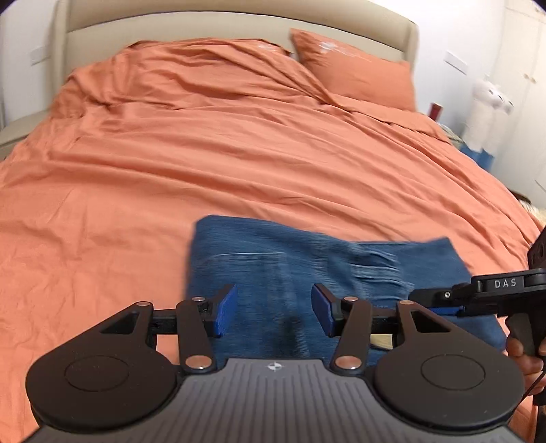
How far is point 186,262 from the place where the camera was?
11.01 inches

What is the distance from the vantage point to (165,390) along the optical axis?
46 millimetres

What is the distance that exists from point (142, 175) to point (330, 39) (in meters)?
1.060

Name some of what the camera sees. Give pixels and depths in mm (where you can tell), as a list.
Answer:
- blue jeans (307,258)
- orange pillow (355,64): 905 mm
- orange bedcover (238,153): 467 mm
- beige headboard (238,24): 840 mm

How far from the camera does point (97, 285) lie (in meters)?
0.233

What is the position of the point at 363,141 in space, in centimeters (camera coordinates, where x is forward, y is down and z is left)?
(62.2, -23.3, -24.0)

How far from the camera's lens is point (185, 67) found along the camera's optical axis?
0.660 metres

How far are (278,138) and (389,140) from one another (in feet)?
1.129

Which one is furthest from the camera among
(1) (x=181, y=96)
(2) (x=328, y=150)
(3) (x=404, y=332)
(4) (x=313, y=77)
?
(4) (x=313, y=77)

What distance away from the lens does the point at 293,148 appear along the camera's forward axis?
1.719 ft

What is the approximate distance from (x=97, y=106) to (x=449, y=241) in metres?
0.985

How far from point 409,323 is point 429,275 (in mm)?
311

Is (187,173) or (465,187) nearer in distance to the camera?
(187,173)

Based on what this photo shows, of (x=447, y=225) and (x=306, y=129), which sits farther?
(x=306, y=129)

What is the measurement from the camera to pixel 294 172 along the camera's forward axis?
1.461ft

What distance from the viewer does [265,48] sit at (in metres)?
0.814

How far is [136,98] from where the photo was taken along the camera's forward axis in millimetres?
602

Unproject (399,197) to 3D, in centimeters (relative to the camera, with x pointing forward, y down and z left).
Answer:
(44.7, -5.9, -24.4)
